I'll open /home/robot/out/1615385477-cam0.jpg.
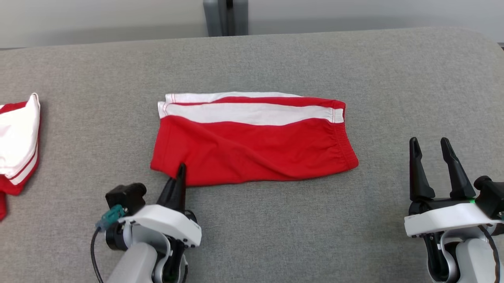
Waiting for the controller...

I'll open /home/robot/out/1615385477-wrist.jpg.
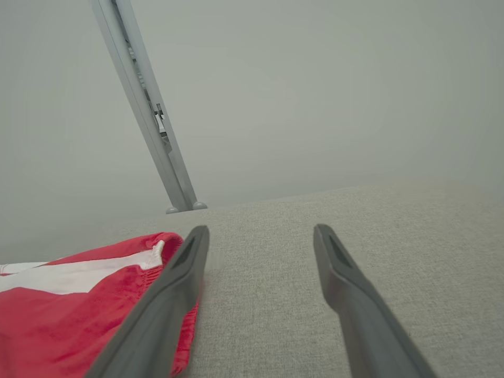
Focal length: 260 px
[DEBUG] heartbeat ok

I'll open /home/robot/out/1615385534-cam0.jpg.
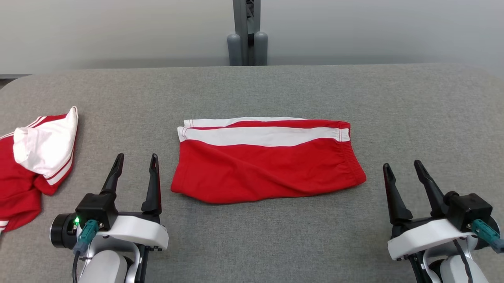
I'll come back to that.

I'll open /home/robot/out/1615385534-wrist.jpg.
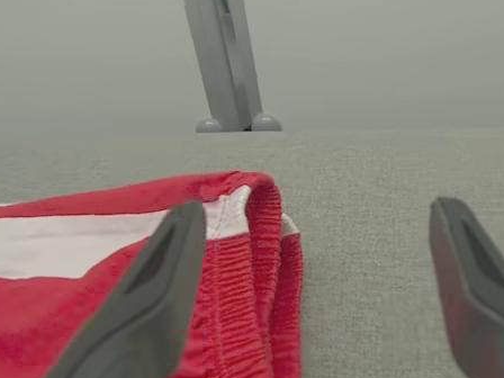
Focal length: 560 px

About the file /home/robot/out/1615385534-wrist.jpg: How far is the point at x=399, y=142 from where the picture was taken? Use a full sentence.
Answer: Judging by eye, the point at x=399, y=142 is 0.384 m from the camera.
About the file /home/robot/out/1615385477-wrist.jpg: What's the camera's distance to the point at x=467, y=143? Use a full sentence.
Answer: The image puts the point at x=467, y=143 at a depth of 0.581 m.
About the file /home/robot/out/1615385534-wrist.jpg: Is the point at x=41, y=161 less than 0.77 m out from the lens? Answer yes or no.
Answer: yes
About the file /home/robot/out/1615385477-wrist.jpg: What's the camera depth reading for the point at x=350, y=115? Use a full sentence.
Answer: The camera's distance to the point at x=350, y=115 comes out to 0.584 m.
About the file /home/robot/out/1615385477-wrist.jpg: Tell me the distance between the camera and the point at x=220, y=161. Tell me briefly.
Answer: The depth at the point at x=220, y=161 is 0.664 m.
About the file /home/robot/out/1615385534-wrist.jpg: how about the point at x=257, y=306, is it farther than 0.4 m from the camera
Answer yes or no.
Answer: no
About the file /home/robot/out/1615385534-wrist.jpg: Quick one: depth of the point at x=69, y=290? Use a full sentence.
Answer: The camera's distance to the point at x=69, y=290 comes out to 0.248 m.
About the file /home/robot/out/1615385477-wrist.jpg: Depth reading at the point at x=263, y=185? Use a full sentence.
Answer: The point at x=263, y=185 lies at roughly 0.684 m from the camera.
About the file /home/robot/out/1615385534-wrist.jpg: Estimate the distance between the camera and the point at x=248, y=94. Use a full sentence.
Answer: Judging by eye, the point at x=248, y=94 is 0.735 m from the camera.
